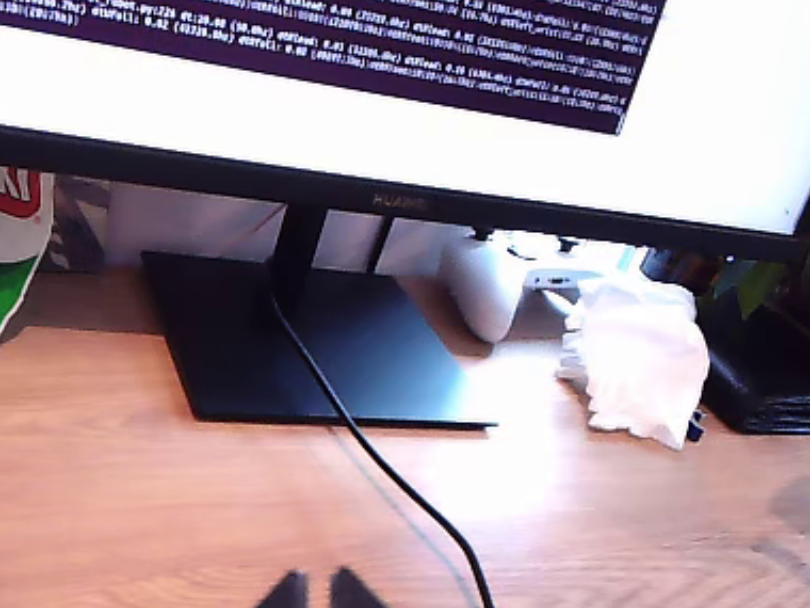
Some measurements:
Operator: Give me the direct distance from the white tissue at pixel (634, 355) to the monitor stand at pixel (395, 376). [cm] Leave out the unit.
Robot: 16.1
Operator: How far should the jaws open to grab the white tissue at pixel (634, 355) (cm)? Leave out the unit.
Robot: 9.2
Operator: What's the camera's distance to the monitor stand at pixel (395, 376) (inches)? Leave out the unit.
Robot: 22.8
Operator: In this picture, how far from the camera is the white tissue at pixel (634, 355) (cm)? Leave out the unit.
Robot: 61.6
